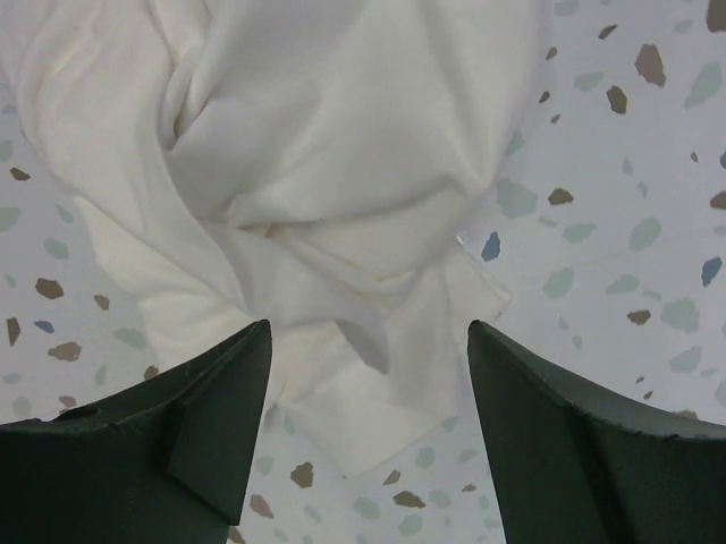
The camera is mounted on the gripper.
Left/right offset of the white cloth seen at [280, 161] with respect to the end effector?
Left by 42 mm.

Along the gripper's pointing direction, would the white cloth lie beyond a 70 mm advance? True or false?
True.

